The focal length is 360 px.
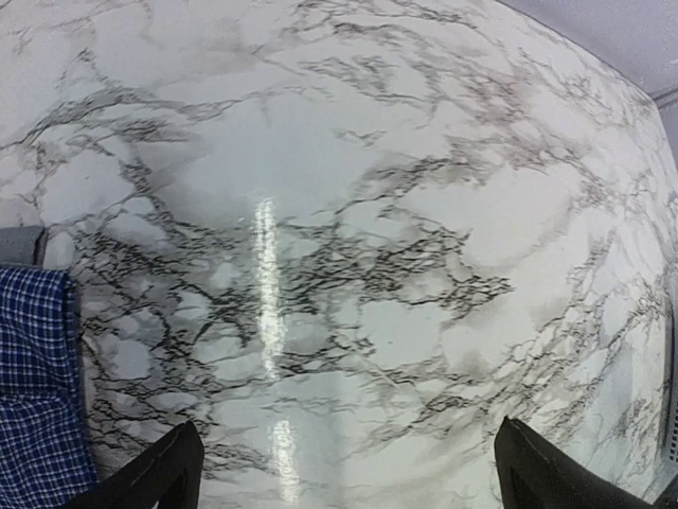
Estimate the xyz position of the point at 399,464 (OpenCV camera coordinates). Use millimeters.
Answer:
(34, 128, 200)

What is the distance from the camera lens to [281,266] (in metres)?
0.193

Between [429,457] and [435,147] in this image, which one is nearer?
[429,457]

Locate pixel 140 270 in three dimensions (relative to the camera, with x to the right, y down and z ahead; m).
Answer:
(-0.107, 0.005, 0.166)

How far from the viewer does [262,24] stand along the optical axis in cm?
20.8

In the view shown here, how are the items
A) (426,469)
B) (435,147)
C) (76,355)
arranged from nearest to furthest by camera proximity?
(76,355) < (426,469) < (435,147)

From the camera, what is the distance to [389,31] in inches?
9.65

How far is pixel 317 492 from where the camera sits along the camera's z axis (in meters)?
0.180

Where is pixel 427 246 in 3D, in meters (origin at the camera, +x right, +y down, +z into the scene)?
(0.053, -0.010, 0.226)

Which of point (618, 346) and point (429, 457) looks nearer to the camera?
point (429, 457)

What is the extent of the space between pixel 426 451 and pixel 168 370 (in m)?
0.165

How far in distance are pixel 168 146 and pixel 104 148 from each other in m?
0.040

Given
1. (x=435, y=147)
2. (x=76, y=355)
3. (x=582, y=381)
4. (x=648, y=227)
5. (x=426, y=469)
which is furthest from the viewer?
(x=648, y=227)

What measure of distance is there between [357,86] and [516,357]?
228 millimetres

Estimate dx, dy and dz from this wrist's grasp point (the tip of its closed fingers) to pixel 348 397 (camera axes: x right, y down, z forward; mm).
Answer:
(0, 24, 102)

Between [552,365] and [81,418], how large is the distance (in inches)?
12.85

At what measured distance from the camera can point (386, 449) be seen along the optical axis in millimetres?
198

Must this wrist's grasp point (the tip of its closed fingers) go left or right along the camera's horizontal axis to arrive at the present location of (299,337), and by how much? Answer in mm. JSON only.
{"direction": "left", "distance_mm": 26}

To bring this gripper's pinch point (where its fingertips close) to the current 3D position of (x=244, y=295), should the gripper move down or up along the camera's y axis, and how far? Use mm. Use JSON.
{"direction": "up", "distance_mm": 35}

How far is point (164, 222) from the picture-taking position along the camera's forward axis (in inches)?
6.84

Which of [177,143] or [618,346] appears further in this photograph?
[618,346]

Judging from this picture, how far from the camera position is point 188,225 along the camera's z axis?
17.8 centimetres

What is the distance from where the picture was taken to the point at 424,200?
23.0cm

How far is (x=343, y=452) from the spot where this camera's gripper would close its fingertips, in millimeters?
113

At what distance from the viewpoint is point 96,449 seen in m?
0.142

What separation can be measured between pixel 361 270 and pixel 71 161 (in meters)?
0.184

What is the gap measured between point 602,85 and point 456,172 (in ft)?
1.195
